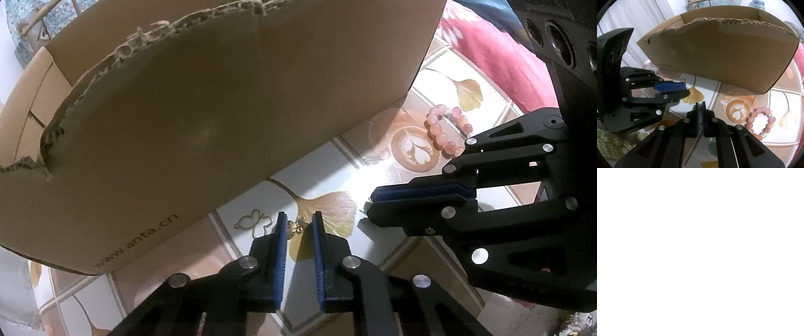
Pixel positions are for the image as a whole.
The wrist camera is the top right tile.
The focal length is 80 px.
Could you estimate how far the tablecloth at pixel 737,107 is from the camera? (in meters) 0.113 meters
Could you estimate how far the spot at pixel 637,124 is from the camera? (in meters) 0.056 meters
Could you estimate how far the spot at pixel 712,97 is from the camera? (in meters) 0.133 meters
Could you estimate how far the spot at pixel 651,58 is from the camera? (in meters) 0.181 meters
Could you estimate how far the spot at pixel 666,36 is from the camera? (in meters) 0.089 meters
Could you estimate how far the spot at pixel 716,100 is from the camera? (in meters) 0.128 meters
